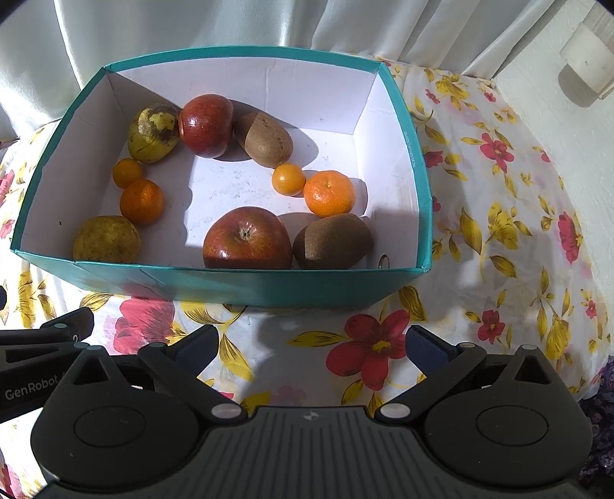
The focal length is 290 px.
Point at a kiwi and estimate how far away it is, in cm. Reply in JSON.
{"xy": [335, 241], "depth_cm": 22.3}
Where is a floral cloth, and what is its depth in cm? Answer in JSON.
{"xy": [508, 281], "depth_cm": 27.6}
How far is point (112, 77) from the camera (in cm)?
19.3
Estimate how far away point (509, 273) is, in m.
0.280
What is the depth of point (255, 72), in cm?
22.5
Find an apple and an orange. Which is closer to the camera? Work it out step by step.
Apple: pixel (248, 238), depth ≈ 19.7 cm
Orange: pixel (329, 193), depth ≈ 24.0 cm
Compare the depths: 19.7 < 24.0
Closer to the camera: apple
